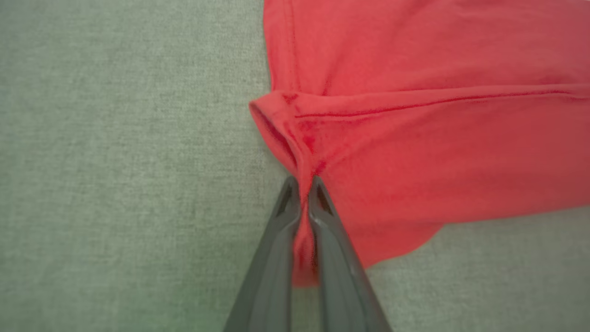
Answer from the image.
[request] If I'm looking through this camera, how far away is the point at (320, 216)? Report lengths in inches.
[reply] ~3.2 in.
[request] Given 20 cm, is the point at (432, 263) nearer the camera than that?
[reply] Yes.
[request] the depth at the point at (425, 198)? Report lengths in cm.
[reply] ~10.3 cm.
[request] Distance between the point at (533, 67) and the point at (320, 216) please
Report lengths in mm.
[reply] ~178 mm.
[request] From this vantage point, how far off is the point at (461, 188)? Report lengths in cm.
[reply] ~10.8 cm.
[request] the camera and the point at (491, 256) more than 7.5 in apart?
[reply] No.
